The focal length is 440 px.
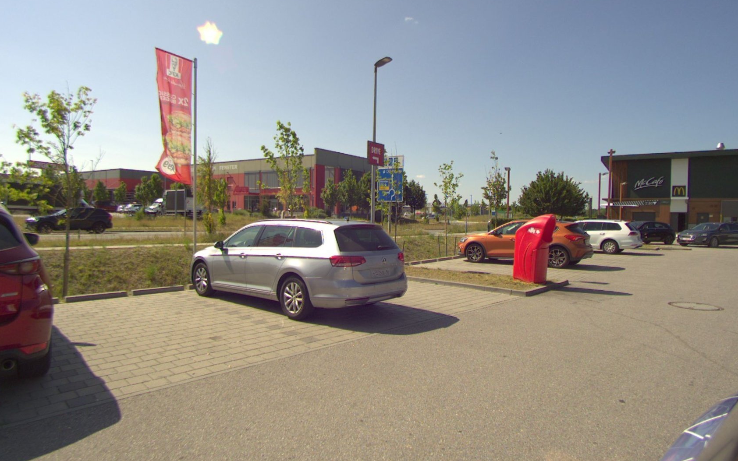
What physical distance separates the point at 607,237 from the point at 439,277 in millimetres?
12592

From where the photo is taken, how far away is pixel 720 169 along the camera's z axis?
5216cm

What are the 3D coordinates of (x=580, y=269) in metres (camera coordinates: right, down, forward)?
(6.27, 1.10, 13.29)

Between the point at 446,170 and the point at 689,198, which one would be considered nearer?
the point at 446,170

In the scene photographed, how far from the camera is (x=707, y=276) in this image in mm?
11649

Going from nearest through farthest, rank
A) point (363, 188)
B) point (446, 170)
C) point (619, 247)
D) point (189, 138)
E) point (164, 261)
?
point (189, 138), point (164, 261), point (619, 247), point (446, 170), point (363, 188)

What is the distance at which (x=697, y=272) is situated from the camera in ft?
40.9

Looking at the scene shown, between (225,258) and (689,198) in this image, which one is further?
(689,198)

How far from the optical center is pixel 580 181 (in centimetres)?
5539

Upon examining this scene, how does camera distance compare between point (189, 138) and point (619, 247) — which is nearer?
point (189, 138)

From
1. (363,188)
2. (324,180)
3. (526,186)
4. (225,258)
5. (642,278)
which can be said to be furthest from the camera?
(324,180)

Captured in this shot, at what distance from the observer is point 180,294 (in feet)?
27.5

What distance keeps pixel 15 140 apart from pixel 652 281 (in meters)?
15.6

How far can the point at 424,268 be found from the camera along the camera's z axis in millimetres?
12213

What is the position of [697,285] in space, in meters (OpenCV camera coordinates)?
(7.24, 1.17, 10.02)

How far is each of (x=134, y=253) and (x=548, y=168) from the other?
140 ft

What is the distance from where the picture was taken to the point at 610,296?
28.2 feet

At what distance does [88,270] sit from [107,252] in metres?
1.37

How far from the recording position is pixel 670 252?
1984cm

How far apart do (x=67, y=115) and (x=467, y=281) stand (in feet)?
35.9

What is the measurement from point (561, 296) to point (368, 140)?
257 inches

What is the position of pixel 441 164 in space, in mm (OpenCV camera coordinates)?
(4033, -3562, 24470)

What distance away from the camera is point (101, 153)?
36.7 ft
